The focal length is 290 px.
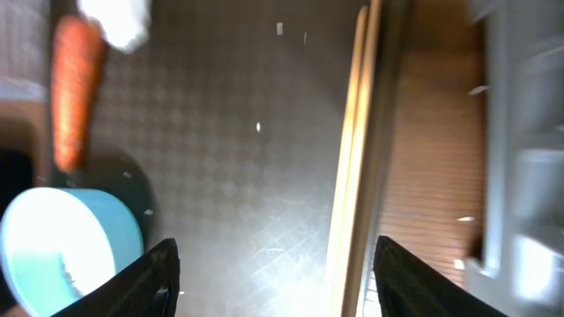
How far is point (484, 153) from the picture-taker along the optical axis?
18.4 cm

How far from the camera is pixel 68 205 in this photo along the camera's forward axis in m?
0.252

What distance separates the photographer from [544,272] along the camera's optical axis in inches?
5.01

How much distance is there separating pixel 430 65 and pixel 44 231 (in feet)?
1.155

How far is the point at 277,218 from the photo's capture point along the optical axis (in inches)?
8.75

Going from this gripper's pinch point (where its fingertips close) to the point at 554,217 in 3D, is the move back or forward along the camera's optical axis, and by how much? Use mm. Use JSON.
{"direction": "forward", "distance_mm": 25}

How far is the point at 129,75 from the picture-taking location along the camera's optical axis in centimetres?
24.7

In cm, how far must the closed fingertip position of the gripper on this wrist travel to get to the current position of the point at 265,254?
14.0

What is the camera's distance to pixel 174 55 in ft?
0.766

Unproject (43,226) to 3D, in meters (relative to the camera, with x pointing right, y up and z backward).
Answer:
(-0.217, -0.064, -0.261)

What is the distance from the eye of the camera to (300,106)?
0.209 m

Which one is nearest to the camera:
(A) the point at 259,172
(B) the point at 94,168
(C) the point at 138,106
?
(A) the point at 259,172

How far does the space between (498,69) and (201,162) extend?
206mm

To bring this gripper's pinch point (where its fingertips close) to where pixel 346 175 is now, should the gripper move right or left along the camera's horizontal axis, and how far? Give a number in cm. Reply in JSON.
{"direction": "right", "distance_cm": 4.8}

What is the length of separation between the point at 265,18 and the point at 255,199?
0.137 metres

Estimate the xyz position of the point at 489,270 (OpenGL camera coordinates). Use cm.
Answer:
(12.0, -6.5, -16.1)

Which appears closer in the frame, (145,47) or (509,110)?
(509,110)

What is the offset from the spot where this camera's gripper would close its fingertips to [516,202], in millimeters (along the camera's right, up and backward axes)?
(113, 13, -40)

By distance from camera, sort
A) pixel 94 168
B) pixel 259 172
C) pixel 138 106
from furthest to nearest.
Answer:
1. pixel 94 168
2. pixel 138 106
3. pixel 259 172

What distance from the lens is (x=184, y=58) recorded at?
0.231m

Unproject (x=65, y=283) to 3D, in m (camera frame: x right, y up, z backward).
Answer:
(-0.204, -0.120, -0.270)

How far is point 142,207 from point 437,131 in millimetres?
246

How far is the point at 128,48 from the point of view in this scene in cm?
24.5

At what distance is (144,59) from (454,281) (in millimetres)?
294

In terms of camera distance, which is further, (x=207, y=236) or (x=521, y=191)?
(x=207, y=236)

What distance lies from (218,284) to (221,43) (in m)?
0.198

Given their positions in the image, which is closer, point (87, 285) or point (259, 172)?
point (259, 172)
